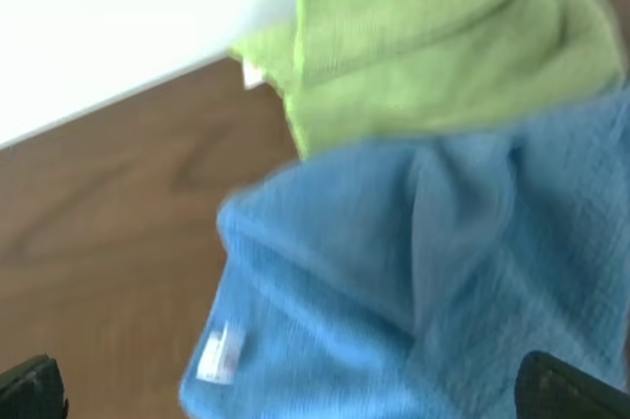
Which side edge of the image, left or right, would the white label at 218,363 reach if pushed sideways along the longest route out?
right
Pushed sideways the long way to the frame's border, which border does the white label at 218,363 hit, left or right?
right
